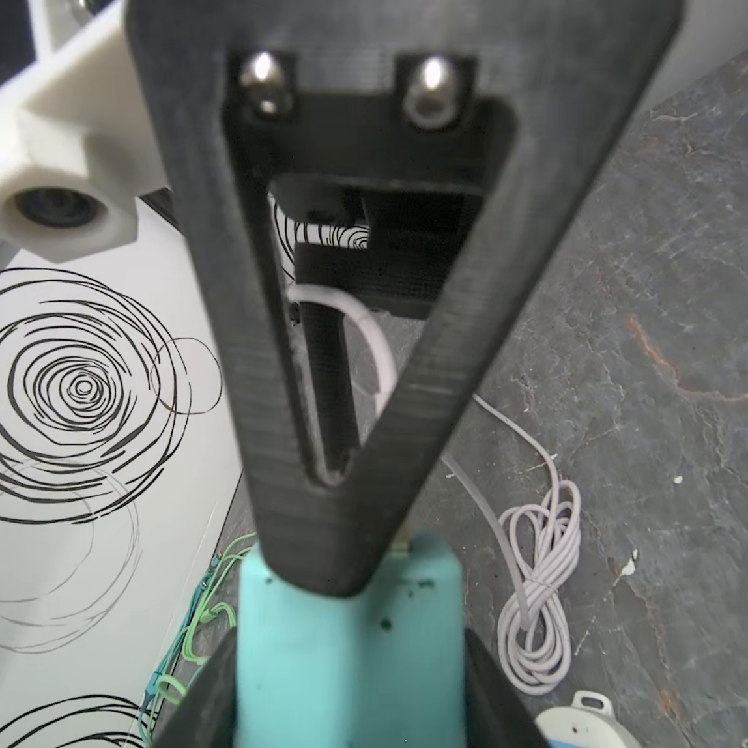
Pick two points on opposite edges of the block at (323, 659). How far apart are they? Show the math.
Real size ≈ 3.9 cm
Opposite edges: (236, 659), (464, 659)
Size in pixels = 464 - 236 = 228 px
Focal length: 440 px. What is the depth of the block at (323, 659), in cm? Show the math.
Distance = focal length × real size / size in pixels = 440 × 3.9 / 228 = 7.5 cm
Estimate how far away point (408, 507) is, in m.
0.062
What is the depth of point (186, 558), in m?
0.628
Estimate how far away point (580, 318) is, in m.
0.362
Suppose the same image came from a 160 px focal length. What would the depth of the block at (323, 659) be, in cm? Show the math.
Distance = focal length × real size / size in pixels = 160 × 3.9 / 228 = 2.7 cm
